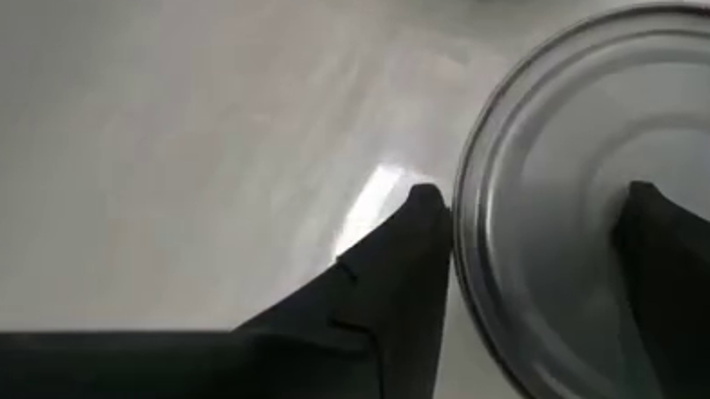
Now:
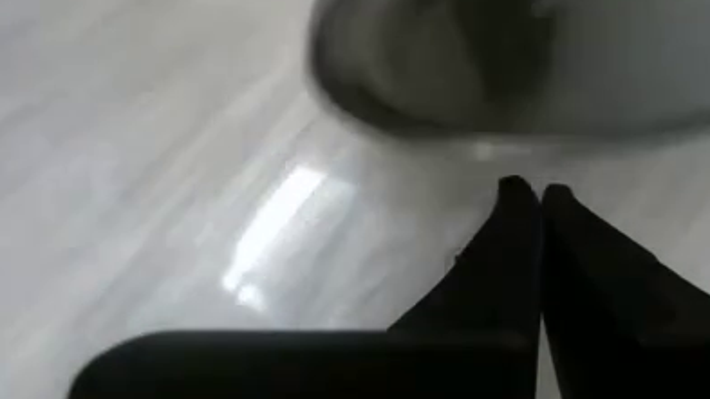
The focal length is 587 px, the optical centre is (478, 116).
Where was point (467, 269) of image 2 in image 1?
on the gripper
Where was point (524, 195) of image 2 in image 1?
on the gripper
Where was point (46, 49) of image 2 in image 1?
out of view
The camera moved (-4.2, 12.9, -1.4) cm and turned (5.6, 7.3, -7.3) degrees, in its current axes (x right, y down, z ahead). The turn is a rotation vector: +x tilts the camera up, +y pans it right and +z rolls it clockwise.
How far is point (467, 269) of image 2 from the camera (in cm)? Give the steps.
Same point in image 1: it moves with the camera, so can't triangulate
Depth ≈ 7.2 cm
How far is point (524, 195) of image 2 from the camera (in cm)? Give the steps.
Same point in image 1: it moves with the camera, so can't triangulate
Depth ≈ 10.3 cm
